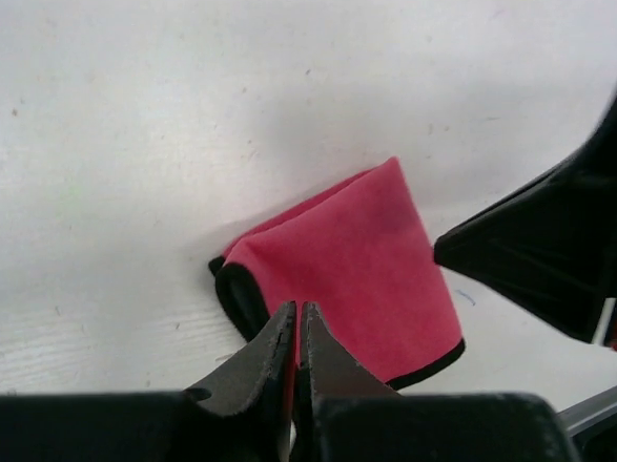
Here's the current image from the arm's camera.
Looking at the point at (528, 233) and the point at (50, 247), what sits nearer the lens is the point at (528, 233).
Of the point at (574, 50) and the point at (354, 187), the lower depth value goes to the point at (354, 187).
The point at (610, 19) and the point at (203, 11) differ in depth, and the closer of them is the point at (203, 11).
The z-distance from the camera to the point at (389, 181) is 27.2 cm.
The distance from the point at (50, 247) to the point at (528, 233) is 23.1 cm.
